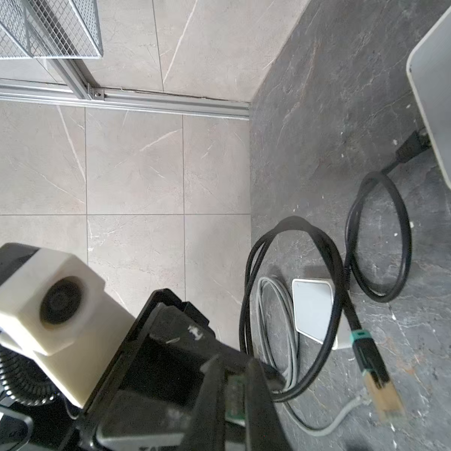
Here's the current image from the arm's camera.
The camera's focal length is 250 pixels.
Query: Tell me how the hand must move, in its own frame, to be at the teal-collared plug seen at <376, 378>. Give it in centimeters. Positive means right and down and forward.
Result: 7, 4, 2
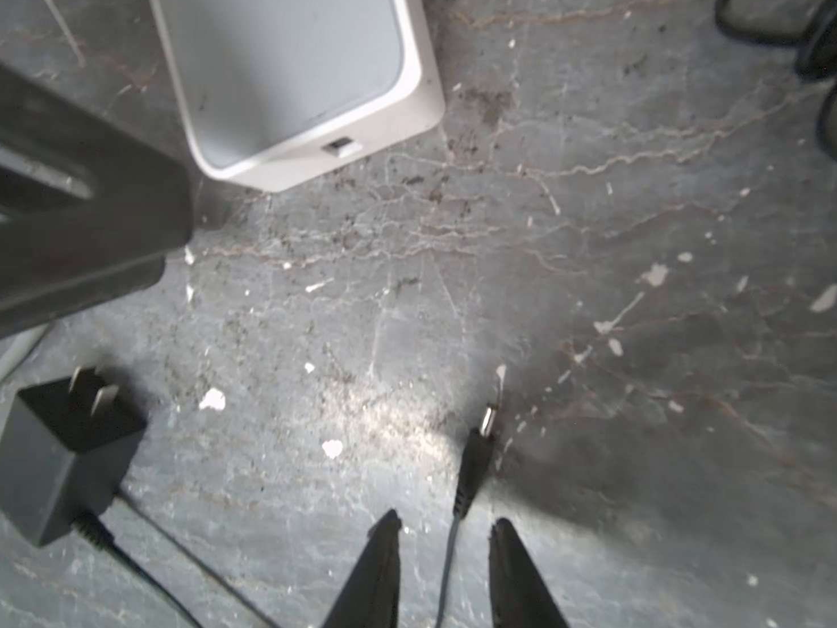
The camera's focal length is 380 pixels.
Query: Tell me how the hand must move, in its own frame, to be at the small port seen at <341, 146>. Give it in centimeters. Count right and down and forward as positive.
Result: -3, -8, 5
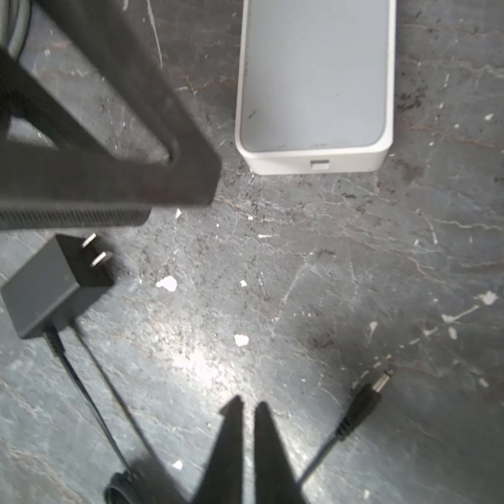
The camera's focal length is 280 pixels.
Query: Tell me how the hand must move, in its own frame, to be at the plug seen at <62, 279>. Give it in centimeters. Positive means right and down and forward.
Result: -10, -1, 7
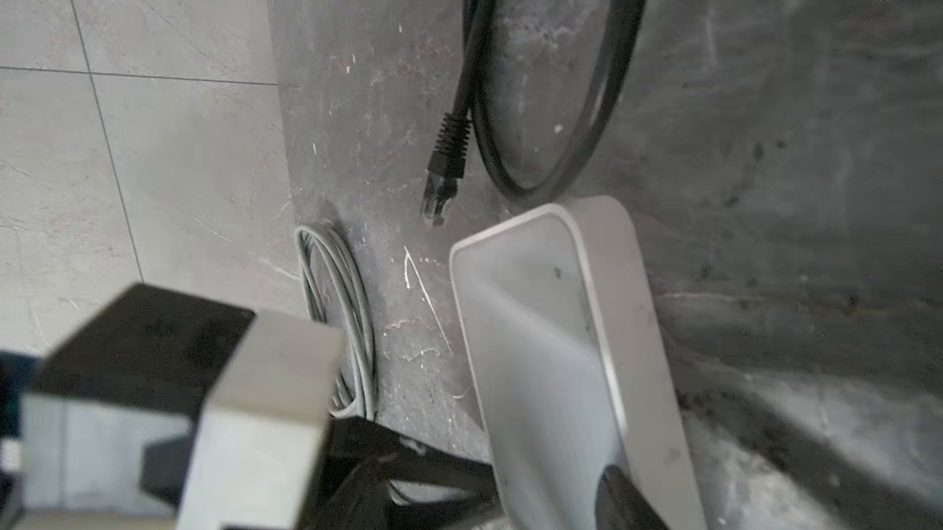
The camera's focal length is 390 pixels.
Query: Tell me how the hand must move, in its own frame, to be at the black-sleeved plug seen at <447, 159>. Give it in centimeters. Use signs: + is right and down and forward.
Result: -1, -5, 9
